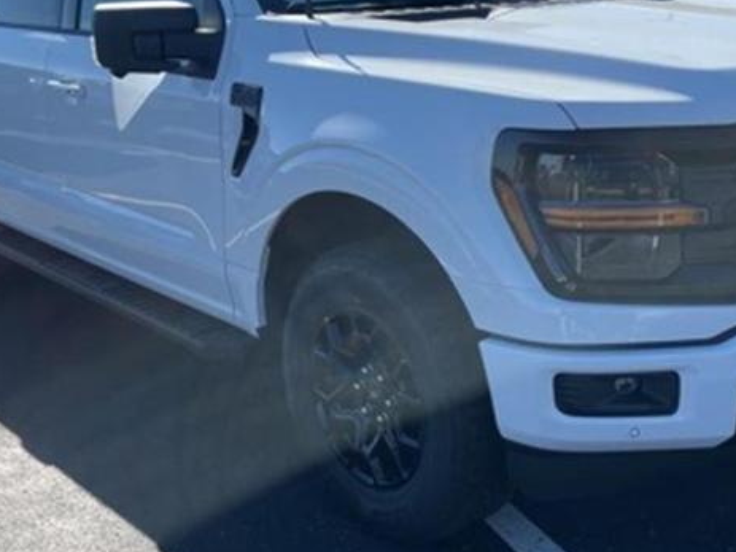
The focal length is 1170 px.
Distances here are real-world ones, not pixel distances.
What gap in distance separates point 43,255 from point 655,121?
3400 millimetres

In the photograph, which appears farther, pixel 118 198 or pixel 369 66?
pixel 118 198

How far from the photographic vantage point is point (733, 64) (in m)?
2.93

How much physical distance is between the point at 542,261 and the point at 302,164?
2.96 feet

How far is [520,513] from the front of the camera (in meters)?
3.83

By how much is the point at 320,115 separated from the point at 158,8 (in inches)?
25.9

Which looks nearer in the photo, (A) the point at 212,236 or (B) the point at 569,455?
(B) the point at 569,455

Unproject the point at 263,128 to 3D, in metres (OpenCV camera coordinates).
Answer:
(-0.33, -0.46, 3.64)

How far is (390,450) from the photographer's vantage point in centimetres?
352

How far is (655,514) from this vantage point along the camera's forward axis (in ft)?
12.4

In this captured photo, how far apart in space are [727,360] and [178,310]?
225cm

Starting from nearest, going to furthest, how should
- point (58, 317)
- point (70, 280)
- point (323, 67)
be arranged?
point (323, 67)
point (70, 280)
point (58, 317)

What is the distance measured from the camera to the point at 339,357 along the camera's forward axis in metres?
3.61

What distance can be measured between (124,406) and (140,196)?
0.98m

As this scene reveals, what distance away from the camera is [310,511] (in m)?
3.87

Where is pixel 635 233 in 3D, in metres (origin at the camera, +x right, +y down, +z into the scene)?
(0.65, -0.10, 2.86)

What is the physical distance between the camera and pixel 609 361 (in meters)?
2.86

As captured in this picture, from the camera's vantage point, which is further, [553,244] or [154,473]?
[154,473]

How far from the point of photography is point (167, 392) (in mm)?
4986

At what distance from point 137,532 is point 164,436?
2.50 ft

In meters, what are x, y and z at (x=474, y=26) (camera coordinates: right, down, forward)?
(0.31, -0.72, 3.39)

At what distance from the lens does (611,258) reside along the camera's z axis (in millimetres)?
2887

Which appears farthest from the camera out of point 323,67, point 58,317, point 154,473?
point 58,317
